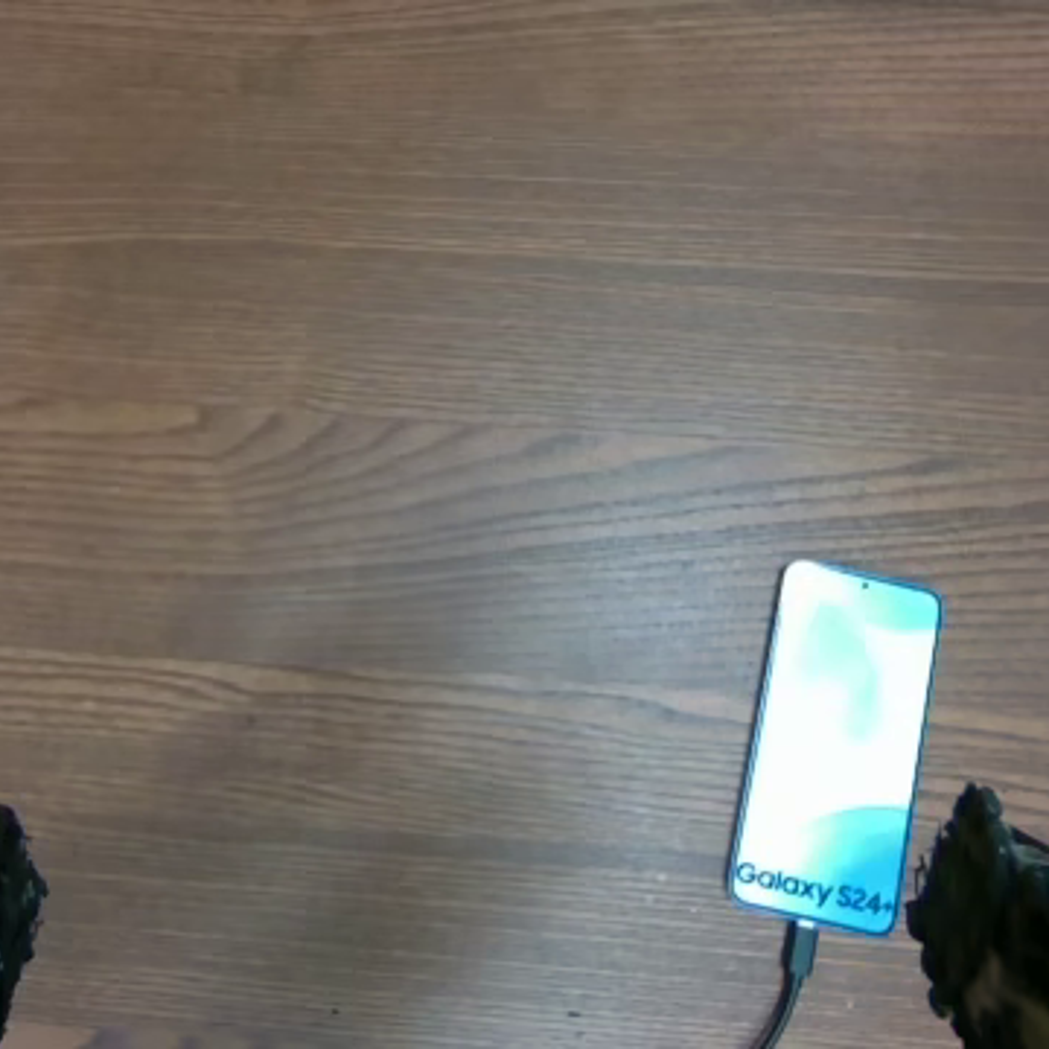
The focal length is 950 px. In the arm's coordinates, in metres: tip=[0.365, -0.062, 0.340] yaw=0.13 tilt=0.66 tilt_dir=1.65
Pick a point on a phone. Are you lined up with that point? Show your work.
Phone: pixel (831, 770)
Going straight down, the gripper lands at: (464, 754)
Error right in the image ~ 0.167 m
Error up in the image ~ -0.007 m
Image right, in the arm's axes = (cos(yaw), sin(yaw)) = (cos(0.13), sin(0.13)) = (0.992, 0.130)
Image up, in the arm's axes = (-sin(yaw), cos(yaw)) = (-0.130, 0.992)
Move = error right * image right + error up * image up = 0.167 * (0.992, 0.130) + (-0.007) * (-0.130, 0.992) = (0.167, 0.015) m
Target = tip + move = (0.365, -0.062) + (0.167, 0.015) = (0.532, -0.047) m
Length of the move = sqrt(0.167**2 + 0.015**2) = 0.168 m
Lined up (within 0.02 m)? 0.168 >= 0.02, so no
